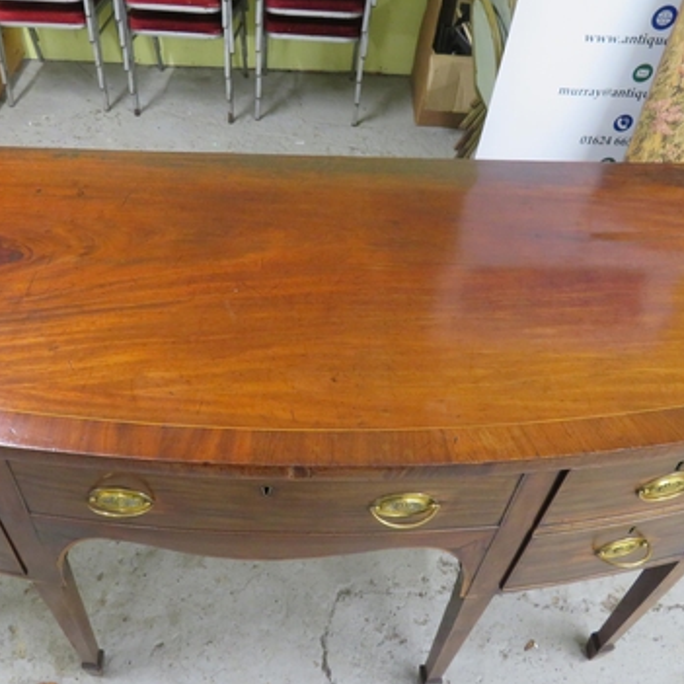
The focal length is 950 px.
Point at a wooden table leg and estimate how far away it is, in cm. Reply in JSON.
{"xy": [453, 634], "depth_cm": 183.2}
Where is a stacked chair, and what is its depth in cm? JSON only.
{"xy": [488, 45], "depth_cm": 268.4}
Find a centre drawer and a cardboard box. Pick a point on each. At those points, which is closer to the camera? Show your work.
Centre drawer: pixel (266, 501), depth ≈ 151.7 cm
Cardboard box: pixel (439, 75), depth ≈ 319.3 cm
Comparison: 151.7 < 319.3
Answer: centre drawer
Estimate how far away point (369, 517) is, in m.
1.540
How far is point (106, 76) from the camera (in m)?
3.646
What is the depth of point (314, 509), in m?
1.524
